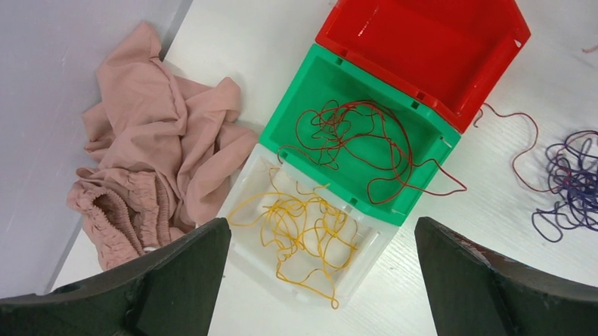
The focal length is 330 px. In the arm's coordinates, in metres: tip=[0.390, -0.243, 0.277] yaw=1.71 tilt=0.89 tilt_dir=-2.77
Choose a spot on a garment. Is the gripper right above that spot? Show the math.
Garment: at (168, 146)
Going straight down, the gripper lands at: (382, 191)
Offset right in the image ≈ -0.270 m
Offset up in the image ≈ 0.059 m
Image right, in the arm's axes = (cos(yaw), sin(yaw)) = (cos(1.71), sin(1.71)) = (-0.139, 0.990)
Image up, in the arm's axes = (-sin(yaw), cos(yaw)) = (-0.990, -0.139)
Move = offset right × image right + offset up × image up = -0.270 × (-0.139, 0.990) + 0.059 × (-0.990, -0.139) = (-0.021, -0.276) m
New position = tip + move = (0.390, -0.243) + (-0.021, -0.276) = (0.369, -0.519) m
Length of the move = √((-0.021)² + (-0.276)²) = 0.277 m
Lined up (within 0.02 m)? 0.277 ≥ 0.02, so no
